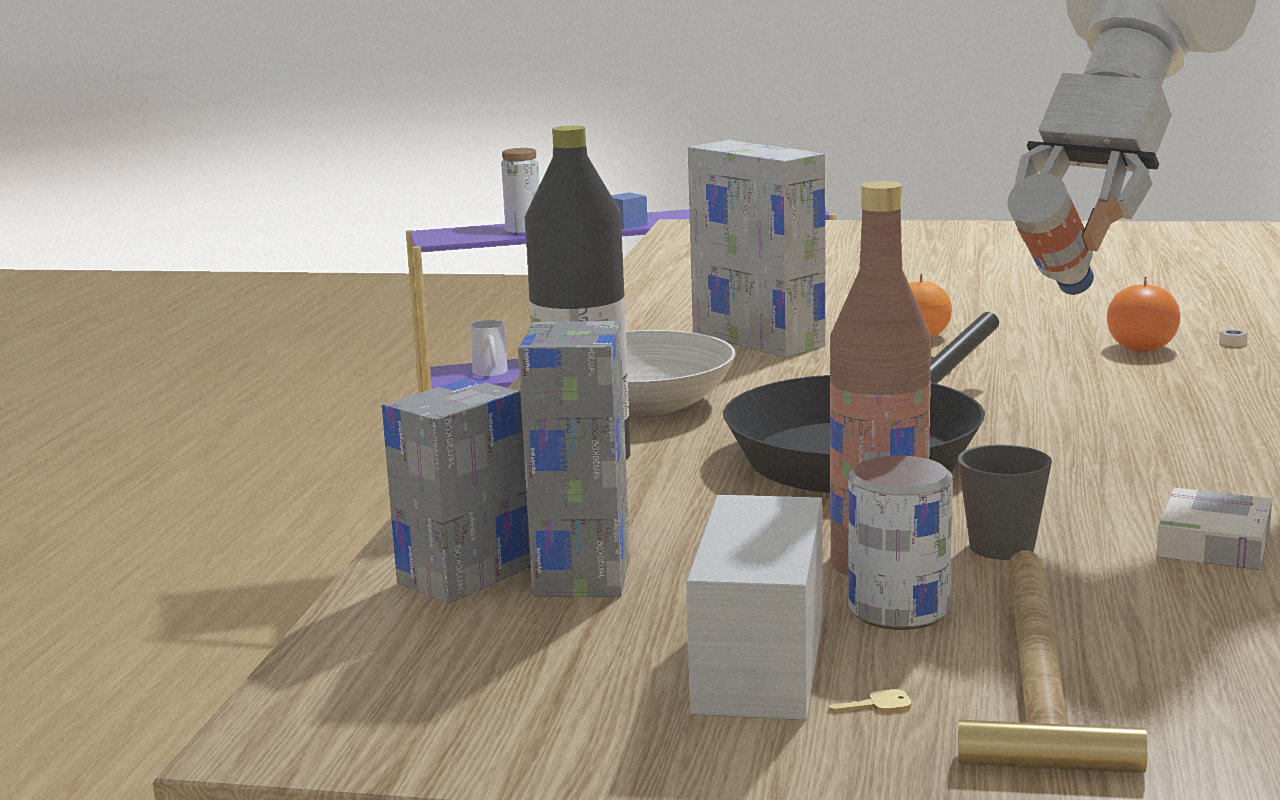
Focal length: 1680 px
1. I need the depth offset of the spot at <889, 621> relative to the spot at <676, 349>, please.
-60 cm
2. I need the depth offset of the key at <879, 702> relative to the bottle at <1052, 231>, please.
-21 cm
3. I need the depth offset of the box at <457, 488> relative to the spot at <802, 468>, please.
-20 cm
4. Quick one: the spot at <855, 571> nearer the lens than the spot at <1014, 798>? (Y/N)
N
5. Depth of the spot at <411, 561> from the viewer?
130 cm
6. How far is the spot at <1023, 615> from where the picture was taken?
117 cm
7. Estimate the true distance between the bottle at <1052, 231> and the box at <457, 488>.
50 cm
